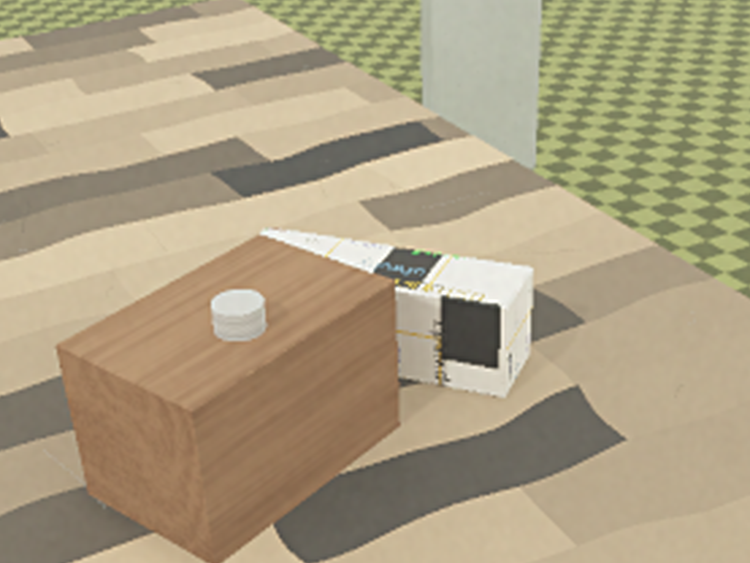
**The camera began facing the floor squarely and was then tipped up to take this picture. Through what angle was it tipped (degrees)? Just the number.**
61

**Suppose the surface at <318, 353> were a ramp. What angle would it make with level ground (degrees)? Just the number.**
90

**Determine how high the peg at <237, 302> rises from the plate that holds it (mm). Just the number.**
7

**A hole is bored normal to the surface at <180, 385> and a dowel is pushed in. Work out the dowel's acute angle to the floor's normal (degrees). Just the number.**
1

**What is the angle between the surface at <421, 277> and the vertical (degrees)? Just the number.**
89

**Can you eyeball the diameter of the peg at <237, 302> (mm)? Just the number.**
13

